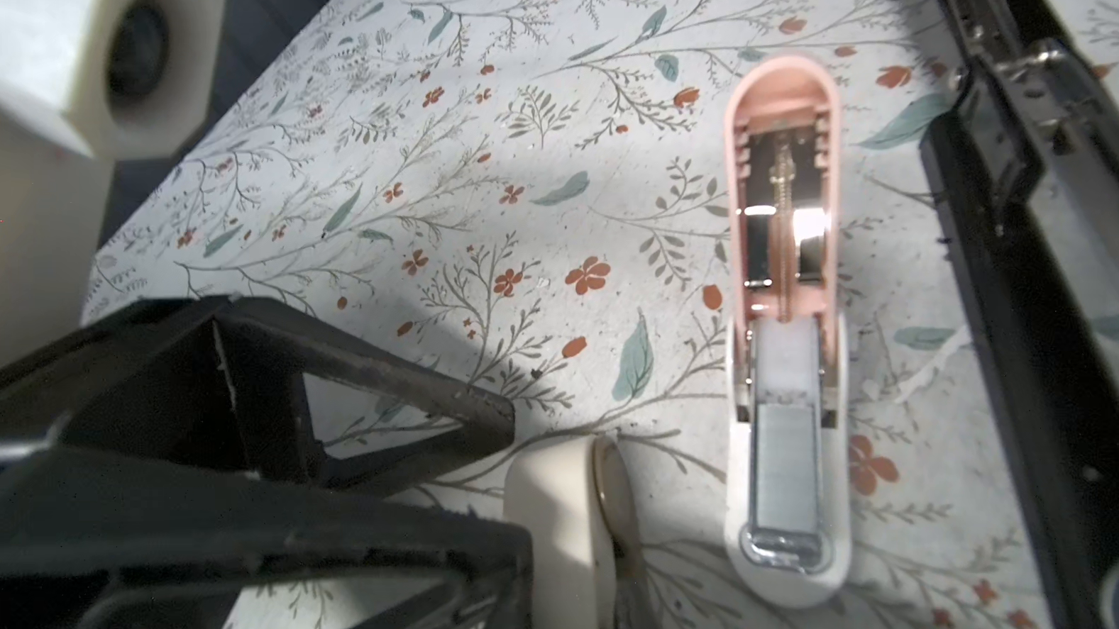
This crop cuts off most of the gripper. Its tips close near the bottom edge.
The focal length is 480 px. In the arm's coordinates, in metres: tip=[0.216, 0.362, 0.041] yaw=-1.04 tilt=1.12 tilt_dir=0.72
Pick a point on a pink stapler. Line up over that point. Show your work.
Pink stapler: at (787, 524)
Where the gripper would land: (570, 606)
Offset right in the image ≈ 0.044 m
Offset up in the image ≈ 0.015 m
Image right, in the arm's axes = (cos(yaw), sin(yaw)) = (cos(-1.04), sin(-1.04)) = (0.506, -0.862)
Image up, in the arm's axes = (-sin(yaw), cos(yaw)) = (0.862, 0.506)
Move = offset right · image right + offset up · image up = 0.044 · (0.506, -0.862) + 0.015 · (0.862, 0.506) = (0.035, -0.030) m
Goal = tip + move = (0.216, 0.362) + (0.035, -0.030) = (0.251, 0.332) m
Distance to move = √(0.035² + (-0.030)²) = 0.046 m
Lined up to begin with (within 0.02 m)? 0.046 ≥ 0.02, so no
